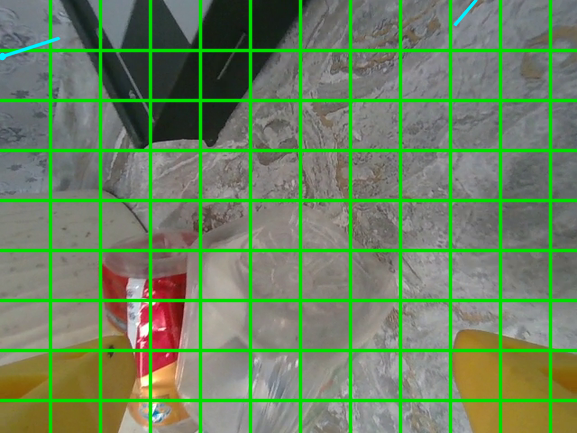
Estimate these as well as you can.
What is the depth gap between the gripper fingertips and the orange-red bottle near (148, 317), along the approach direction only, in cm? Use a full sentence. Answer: The axial distance from the jaws to the orange-red bottle near (148, 317) is 5.9cm.
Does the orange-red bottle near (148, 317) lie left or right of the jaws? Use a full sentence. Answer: Aligning the TCP with the orange-red bottle near (148, 317) requires a shift to the left.
